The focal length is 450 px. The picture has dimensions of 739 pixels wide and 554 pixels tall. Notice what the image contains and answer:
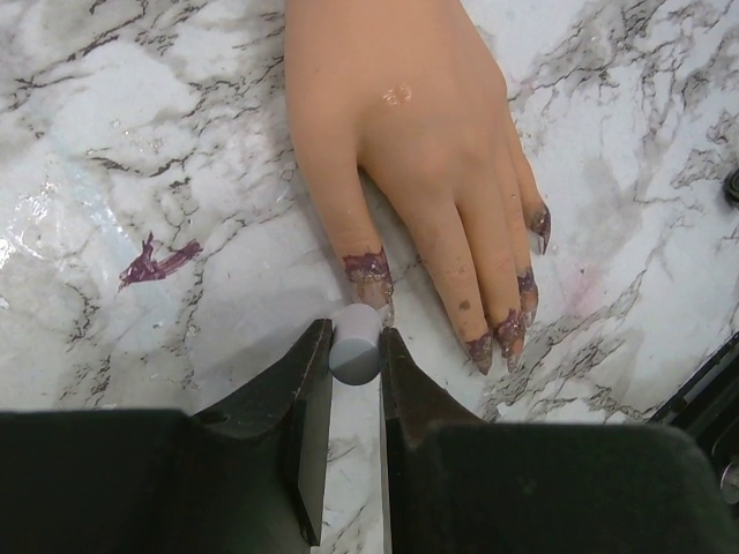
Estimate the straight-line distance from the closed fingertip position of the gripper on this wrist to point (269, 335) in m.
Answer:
0.04

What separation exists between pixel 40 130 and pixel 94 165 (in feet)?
0.05

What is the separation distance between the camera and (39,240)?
138mm

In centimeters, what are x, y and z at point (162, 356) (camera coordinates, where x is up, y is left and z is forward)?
(-2.5, 7.3, 15.5)

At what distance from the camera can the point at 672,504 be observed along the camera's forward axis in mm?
30

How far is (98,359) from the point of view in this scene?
0.15 m

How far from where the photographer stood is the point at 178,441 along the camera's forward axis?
0.129 ft

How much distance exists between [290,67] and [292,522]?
0.13m

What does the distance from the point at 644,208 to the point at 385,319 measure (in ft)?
0.56

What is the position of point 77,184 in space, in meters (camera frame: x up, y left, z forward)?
(0.031, 0.093, 0.141)

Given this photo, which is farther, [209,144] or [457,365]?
[457,365]

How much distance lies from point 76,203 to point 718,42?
0.34 m

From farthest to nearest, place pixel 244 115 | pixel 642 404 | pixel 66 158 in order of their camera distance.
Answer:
pixel 642 404 → pixel 244 115 → pixel 66 158

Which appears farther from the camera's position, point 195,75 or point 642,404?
point 642,404

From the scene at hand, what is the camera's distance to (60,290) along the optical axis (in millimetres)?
142

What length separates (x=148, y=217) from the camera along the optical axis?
0.15 meters

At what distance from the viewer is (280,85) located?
6.43 inches

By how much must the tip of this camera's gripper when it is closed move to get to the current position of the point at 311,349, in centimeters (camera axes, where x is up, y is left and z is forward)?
(0.2, 0.9, -3.3)

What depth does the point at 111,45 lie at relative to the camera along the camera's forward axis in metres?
0.14

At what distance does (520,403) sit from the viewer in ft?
0.73

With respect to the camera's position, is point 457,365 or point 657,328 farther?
point 657,328

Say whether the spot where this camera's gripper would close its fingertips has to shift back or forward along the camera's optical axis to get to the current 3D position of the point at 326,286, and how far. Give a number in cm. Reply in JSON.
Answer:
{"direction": "forward", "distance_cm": 2.8}

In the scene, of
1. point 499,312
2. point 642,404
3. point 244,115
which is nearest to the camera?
point 244,115

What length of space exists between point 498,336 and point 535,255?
4.8 centimetres

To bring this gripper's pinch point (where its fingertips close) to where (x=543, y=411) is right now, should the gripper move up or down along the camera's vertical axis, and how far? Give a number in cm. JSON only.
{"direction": "down", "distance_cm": 4.7}

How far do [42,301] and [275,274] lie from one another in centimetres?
7.4

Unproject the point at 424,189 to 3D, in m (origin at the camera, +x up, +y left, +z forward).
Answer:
(0.032, -0.018, 0.155)
